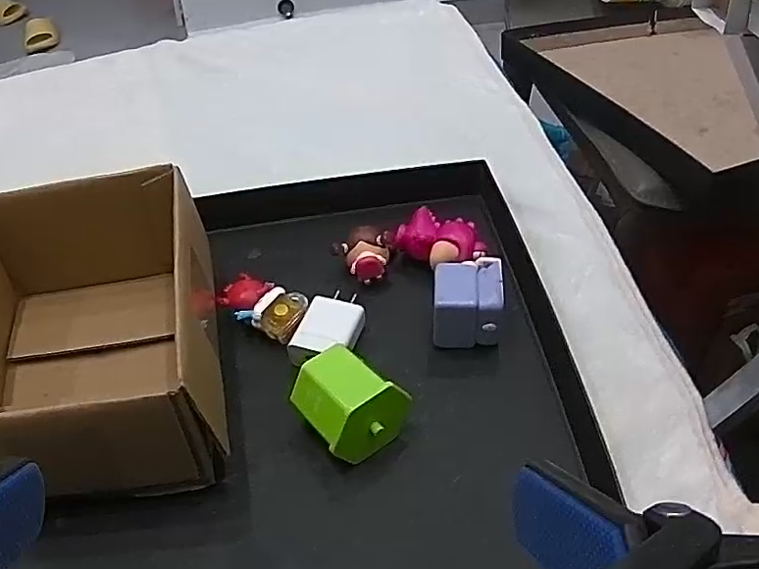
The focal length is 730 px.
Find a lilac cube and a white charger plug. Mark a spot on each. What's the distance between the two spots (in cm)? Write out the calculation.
Lilac cube: pixel (467, 304), depth: about 44.8 cm
White charger plug: pixel (328, 326), depth: about 48.1 cm
Offset in the image plane: about 8.7 cm
Depth offset = 48.1 - 44.8 = 3.3 cm
Distance = sqrt(offset in the image plane^2 + depth offset^2) = sqrt(8.7^2 + 3.3^2) = 9.3 cm
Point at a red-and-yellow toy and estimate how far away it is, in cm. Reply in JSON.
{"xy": [264, 309], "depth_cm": 49.2}
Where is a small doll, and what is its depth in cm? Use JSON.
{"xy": [367, 257], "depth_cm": 51.2}
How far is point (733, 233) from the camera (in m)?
0.667
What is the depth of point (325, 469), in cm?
42.8
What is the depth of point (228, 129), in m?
0.719
